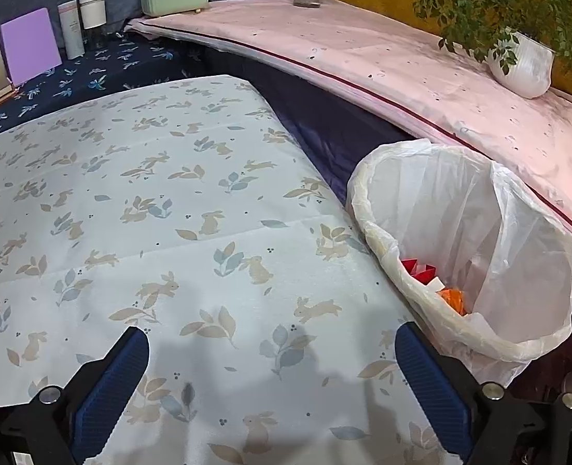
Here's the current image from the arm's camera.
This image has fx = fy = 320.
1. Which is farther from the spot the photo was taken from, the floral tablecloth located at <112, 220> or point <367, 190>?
point <367, 190>
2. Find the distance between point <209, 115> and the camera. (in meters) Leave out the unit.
0.364
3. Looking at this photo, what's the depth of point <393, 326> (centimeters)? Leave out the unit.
19.2
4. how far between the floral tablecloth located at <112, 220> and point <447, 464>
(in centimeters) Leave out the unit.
30.2
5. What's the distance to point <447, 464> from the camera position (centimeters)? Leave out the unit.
13.1
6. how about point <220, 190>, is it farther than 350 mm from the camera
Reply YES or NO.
NO
